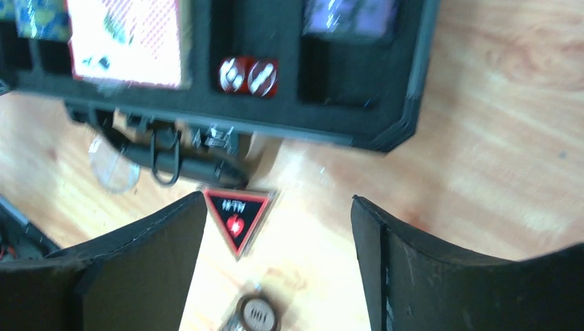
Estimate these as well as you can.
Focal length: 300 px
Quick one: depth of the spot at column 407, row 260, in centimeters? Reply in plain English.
From where the picture was taken, the spot at column 407, row 260 is about 7.6cm away.
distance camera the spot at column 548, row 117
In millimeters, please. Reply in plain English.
Relative to the camera, the spot at column 548, row 117 sits at a depth of 147mm.
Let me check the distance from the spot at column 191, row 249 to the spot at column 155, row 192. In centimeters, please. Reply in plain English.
Going straight from the spot at column 191, row 249 to the spot at column 155, row 192 covers 16.6cm.
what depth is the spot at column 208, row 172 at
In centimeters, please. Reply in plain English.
From the viewpoint of this photo, the spot at column 208, row 172 is 21.3cm away.
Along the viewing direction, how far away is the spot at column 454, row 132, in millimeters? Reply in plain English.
The camera is separated from the spot at column 454, row 132 by 165mm.
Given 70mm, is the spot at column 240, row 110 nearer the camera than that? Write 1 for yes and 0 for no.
0
